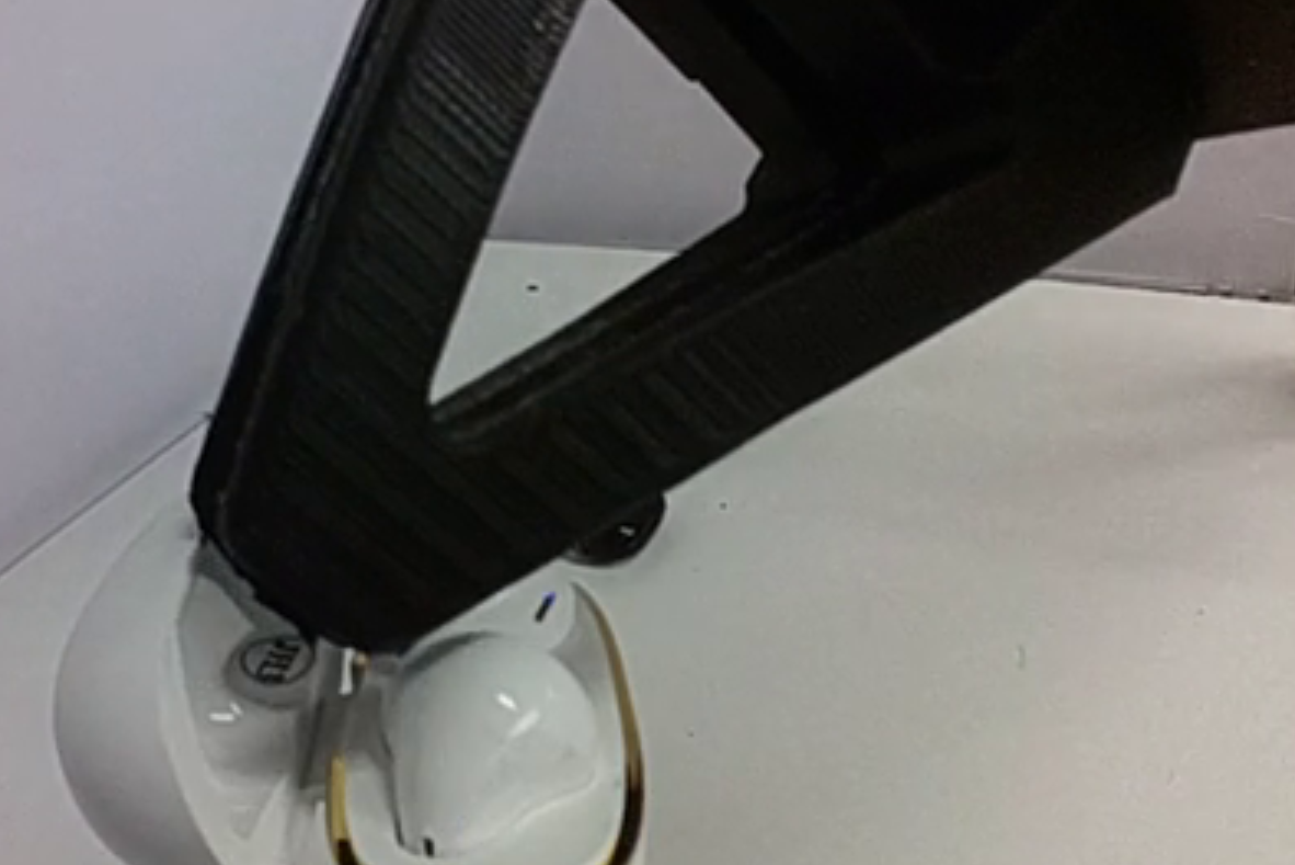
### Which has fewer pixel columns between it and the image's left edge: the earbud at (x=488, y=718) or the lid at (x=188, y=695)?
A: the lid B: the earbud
A

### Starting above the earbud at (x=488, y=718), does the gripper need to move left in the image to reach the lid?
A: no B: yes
B

